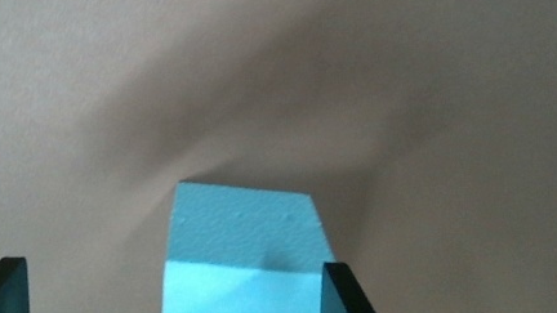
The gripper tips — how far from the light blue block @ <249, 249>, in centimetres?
3.0cm
